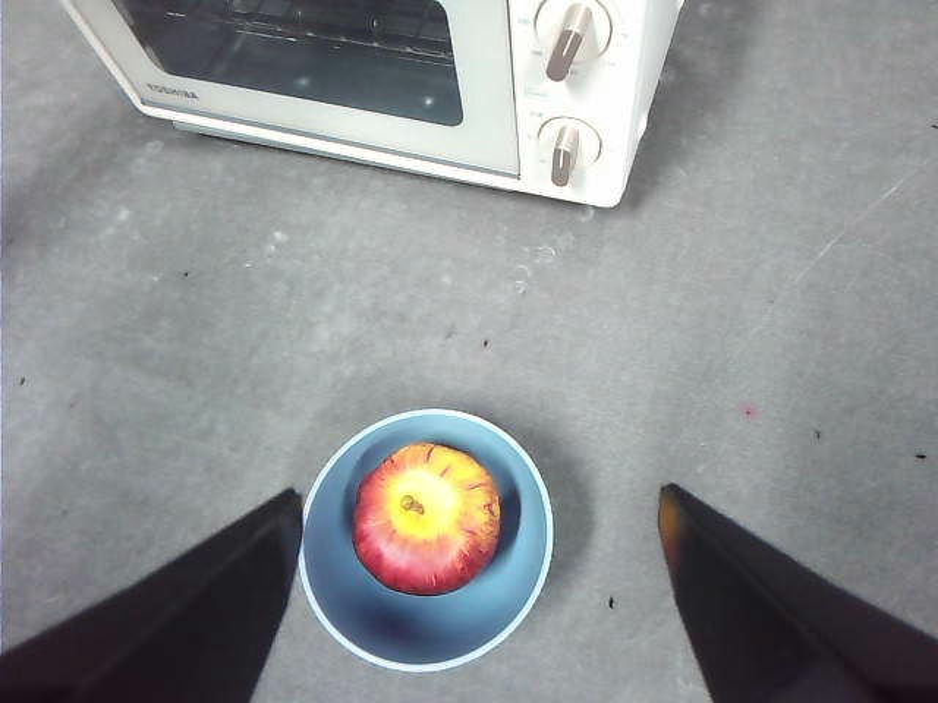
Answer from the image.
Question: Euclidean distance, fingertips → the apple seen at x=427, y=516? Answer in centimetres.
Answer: ~19.0 centimetres

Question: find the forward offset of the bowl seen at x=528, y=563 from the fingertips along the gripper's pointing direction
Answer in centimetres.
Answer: ~16.0 centimetres

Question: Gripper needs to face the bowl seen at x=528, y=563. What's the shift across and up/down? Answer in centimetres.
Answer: 2.3 centimetres right, 14.3 centimetres down

